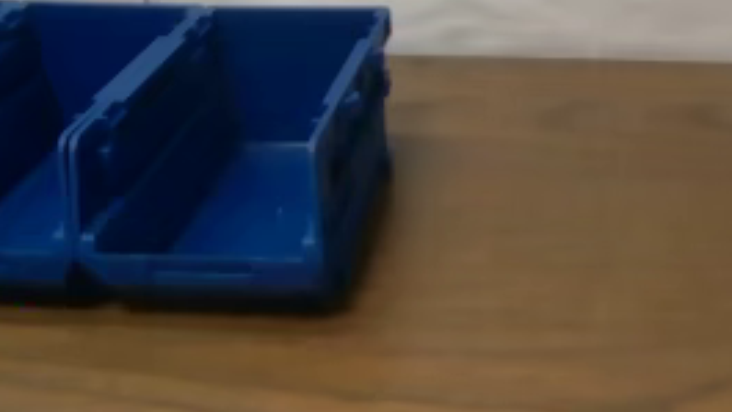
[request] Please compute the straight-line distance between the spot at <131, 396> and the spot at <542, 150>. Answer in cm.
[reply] 24.7 centimeters
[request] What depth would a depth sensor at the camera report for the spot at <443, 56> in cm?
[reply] 61.5 centimeters
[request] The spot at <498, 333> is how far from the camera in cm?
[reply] 37.5 centimeters
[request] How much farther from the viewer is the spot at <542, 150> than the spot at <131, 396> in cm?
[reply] 12.8 centimeters
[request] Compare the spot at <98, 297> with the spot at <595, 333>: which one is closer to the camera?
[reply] The spot at <595, 333>
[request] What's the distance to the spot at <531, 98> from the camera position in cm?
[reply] 55.7 centimeters
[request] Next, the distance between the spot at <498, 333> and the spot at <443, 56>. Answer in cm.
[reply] 28.6 centimeters
